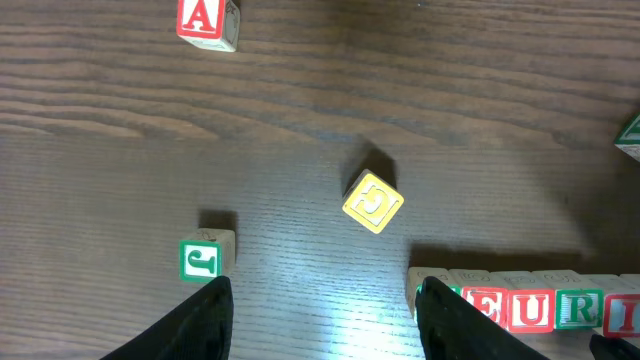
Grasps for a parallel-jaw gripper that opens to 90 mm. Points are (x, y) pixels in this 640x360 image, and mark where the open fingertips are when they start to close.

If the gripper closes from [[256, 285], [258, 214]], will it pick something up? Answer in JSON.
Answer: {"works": false, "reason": "misses"}

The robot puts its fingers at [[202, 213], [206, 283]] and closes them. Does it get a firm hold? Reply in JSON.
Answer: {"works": true}

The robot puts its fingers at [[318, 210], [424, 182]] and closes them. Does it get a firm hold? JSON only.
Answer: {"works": true}

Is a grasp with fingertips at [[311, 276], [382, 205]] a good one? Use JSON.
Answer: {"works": false, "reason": "finger_hits_object"}

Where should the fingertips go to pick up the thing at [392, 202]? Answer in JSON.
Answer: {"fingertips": [[340, 174], [399, 219]]}

